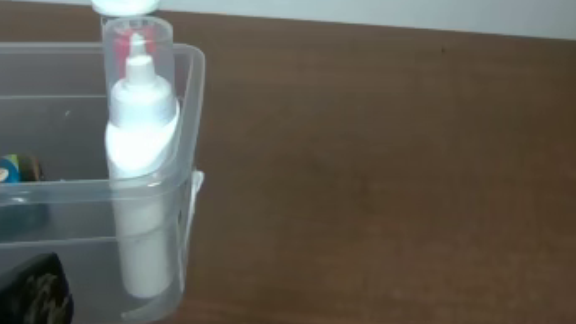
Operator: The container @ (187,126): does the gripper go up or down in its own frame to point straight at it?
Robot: Down.
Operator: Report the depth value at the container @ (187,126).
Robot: 257 mm.
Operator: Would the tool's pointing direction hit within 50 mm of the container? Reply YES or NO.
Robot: NO
